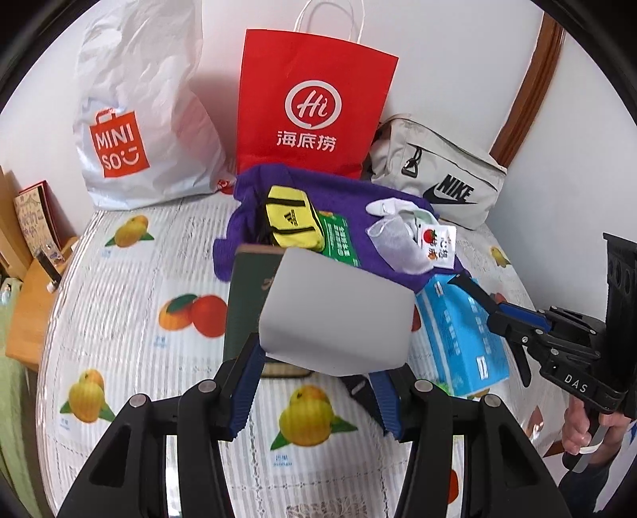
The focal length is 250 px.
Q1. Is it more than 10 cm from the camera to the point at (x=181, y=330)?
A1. yep

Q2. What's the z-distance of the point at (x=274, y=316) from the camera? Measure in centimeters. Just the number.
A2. 7.0

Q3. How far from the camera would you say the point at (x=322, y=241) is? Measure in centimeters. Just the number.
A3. 31.1

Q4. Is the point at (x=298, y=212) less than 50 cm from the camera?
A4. yep

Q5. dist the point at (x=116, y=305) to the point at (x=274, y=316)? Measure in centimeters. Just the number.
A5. 27.6

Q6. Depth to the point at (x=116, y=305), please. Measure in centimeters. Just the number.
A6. 22.4

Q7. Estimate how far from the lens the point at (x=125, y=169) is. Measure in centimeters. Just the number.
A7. 23.3

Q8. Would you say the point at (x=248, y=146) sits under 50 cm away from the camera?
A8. yep

